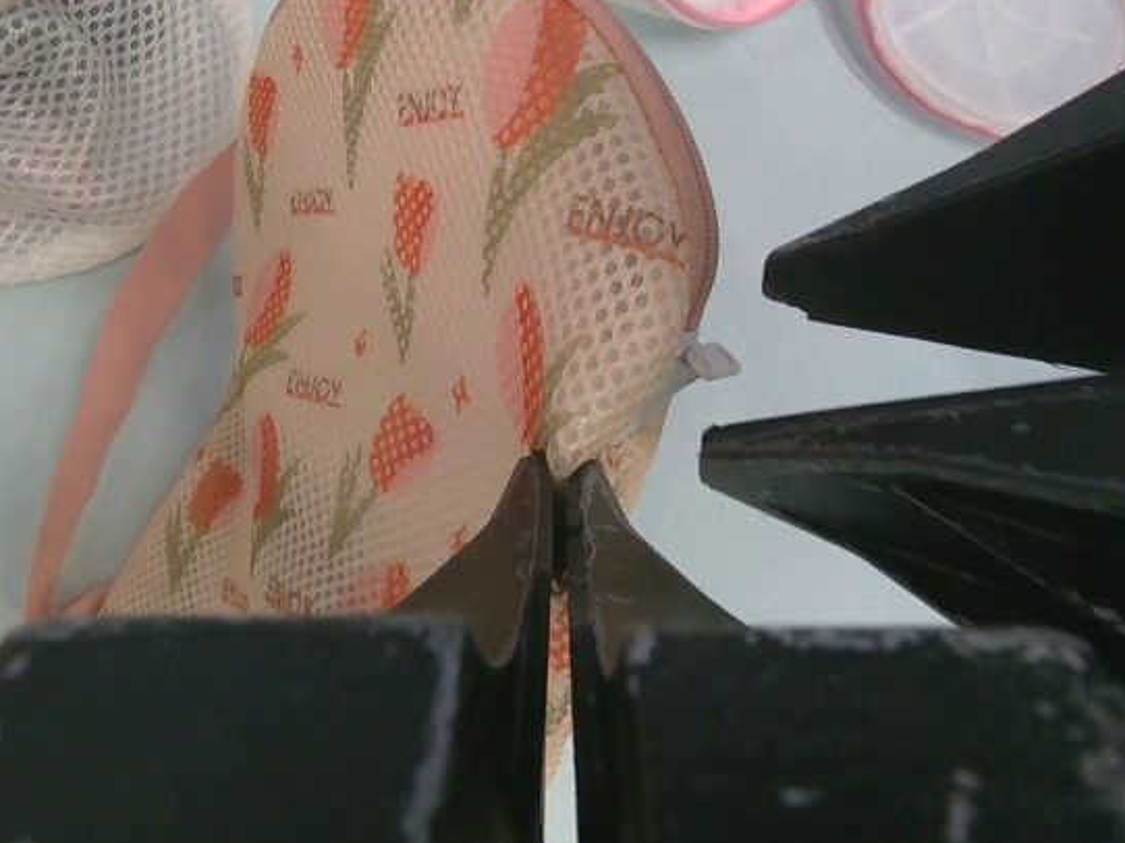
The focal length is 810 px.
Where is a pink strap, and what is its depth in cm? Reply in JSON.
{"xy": [169, 266], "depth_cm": 28.4}
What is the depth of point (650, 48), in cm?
34.2
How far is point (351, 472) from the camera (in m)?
0.192
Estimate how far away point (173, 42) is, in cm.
27.1
